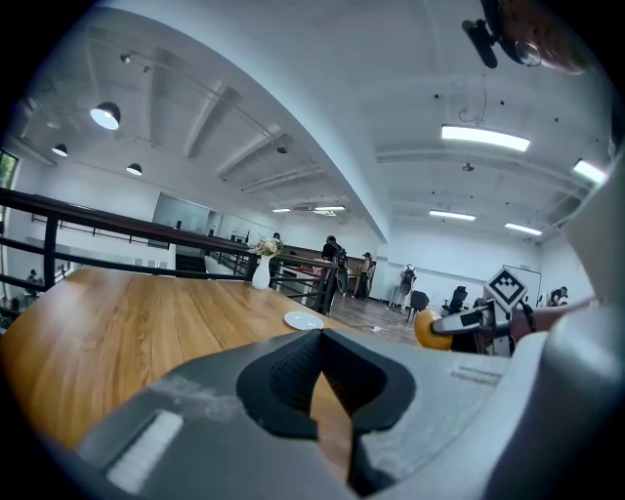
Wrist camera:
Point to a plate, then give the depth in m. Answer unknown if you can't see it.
(305, 320), 0.53 metres
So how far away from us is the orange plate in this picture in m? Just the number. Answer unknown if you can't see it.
unknown
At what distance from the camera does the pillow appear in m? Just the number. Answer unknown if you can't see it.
unknown
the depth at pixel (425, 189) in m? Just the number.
3.03
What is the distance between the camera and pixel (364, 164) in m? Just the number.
2.22
